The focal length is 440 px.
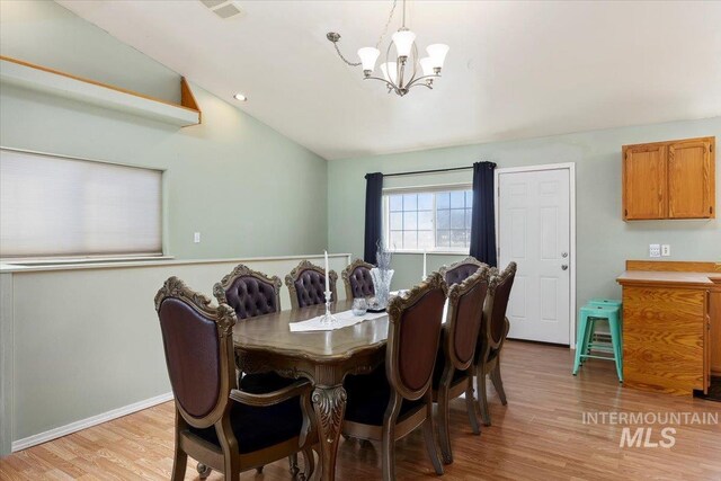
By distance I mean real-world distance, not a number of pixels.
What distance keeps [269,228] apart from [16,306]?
3.40 meters

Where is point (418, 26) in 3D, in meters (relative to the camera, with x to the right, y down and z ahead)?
(0.47, -1.72, 3.54)

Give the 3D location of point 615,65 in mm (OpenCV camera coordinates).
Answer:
(2150, -1472, 3721)

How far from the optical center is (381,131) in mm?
5516

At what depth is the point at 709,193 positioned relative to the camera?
401cm

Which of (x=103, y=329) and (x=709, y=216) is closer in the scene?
(x=103, y=329)

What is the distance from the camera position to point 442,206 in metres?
5.88

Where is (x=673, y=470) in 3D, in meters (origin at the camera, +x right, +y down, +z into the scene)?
(1.69, 1.24, 2.38)

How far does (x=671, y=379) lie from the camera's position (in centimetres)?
354

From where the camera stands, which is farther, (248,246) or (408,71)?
(248,246)

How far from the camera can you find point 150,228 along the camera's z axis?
470 centimetres

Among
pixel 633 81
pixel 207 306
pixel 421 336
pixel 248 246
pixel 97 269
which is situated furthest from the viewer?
pixel 248 246

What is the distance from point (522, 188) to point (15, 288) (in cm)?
485

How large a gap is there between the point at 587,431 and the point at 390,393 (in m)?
1.54

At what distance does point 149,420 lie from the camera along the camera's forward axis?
3.15 meters

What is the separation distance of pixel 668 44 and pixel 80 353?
16.0 feet

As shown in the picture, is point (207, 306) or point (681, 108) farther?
point (681, 108)

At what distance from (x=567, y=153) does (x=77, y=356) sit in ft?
16.4

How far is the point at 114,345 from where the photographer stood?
3.23 m

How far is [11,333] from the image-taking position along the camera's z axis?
105 inches

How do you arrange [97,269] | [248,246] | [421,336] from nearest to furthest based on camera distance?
[421,336] → [97,269] → [248,246]

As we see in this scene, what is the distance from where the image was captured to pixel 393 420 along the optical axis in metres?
2.04

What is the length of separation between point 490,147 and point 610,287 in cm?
209
